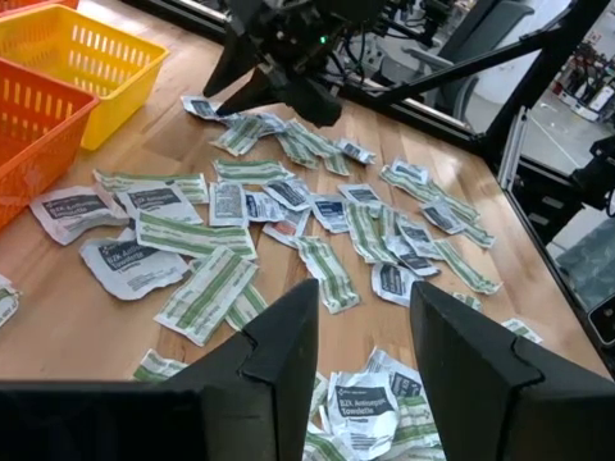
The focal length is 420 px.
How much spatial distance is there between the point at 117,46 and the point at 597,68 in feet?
16.158

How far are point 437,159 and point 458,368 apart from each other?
2.152 feet

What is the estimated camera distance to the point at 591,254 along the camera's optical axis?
98.16 inches

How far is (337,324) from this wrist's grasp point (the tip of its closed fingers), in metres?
0.210

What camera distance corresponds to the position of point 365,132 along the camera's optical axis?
654 mm

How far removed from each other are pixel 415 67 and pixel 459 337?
8.680 ft

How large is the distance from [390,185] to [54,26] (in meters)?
0.400

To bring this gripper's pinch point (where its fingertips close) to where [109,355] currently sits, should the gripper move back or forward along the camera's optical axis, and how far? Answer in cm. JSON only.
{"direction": "forward", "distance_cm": 12.4}

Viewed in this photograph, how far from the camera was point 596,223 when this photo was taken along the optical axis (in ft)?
8.292

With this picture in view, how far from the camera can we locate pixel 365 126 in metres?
0.676

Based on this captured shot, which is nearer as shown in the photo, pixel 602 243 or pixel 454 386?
pixel 454 386

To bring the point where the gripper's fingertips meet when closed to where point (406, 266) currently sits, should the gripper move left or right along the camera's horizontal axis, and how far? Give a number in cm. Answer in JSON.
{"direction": "right", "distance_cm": 8.0}

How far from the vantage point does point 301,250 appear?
14.21 inches

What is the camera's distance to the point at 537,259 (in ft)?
1.735

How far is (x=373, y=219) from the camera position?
446mm

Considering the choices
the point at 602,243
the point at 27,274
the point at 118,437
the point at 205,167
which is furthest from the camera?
the point at 602,243

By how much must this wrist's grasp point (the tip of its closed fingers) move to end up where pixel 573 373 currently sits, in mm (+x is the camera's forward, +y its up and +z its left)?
(-50, -1, -23)

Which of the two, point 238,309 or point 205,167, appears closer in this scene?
point 238,309

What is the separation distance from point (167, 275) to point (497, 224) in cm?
46.2

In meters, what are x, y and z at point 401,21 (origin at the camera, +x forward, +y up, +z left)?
(2.267, 1.159, -0.523)

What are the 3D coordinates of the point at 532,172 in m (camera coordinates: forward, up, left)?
(0.779, 0.113, -0.437)

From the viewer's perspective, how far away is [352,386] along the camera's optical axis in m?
0.270

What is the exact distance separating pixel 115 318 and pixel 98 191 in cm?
12.0

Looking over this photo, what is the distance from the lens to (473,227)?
0.528 meters

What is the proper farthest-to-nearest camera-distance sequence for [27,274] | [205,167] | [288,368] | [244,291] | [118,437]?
[205,167]
[244,291]
[27,274]
[288,368]
[118,437]

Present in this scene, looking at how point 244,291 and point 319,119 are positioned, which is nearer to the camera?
point 244,291

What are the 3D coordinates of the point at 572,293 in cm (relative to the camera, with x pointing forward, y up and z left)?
(48.0, -7.6, -32.0)
